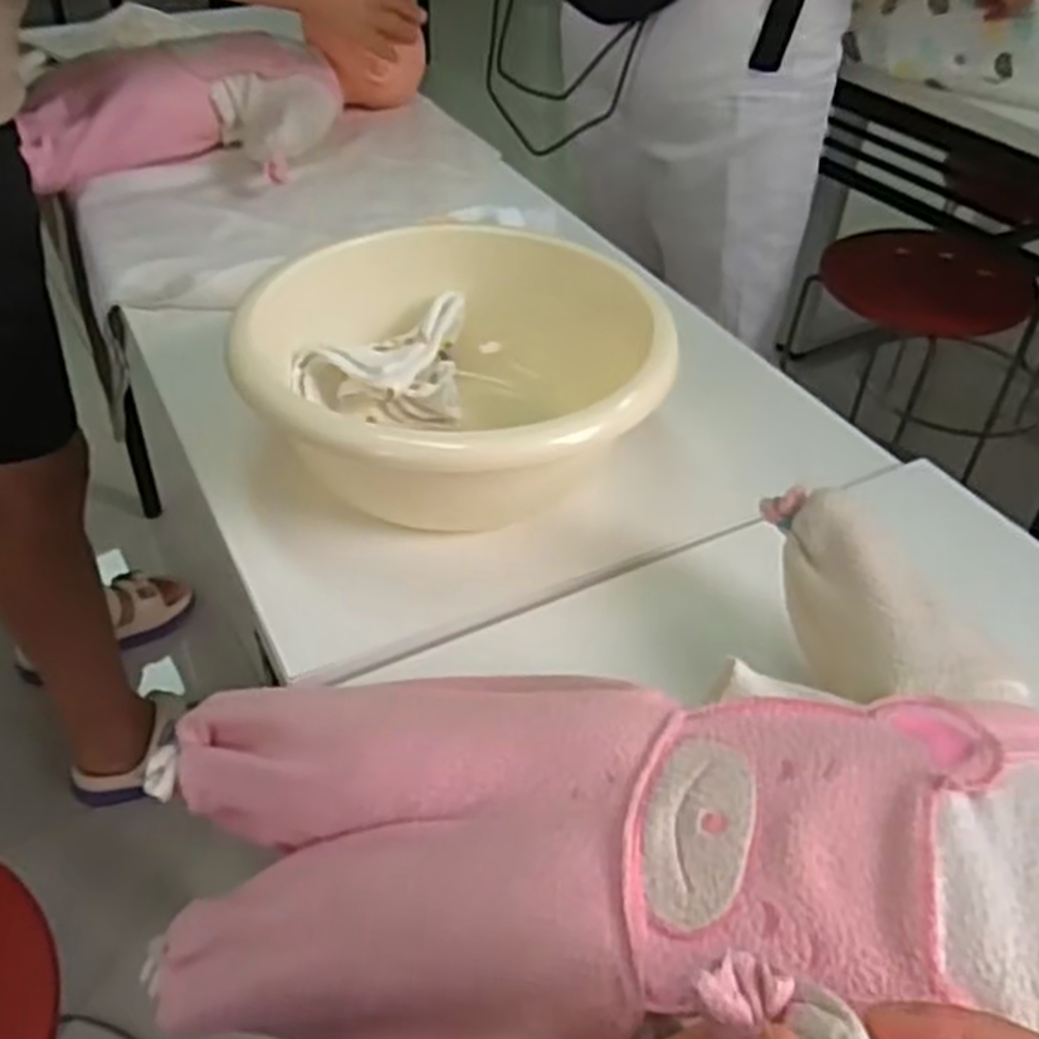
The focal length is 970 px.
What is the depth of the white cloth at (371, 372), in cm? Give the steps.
Opposite edges: (291, 369), (458, 370)
Actual span: about 10.9 cm
Apparent span = sqrt((458 - 291)^2 + (370 - 369)^2) = 167 px
Depth = focal length * actual span / apparent span = 970 * 10.9 / 167 = 63.3 cm
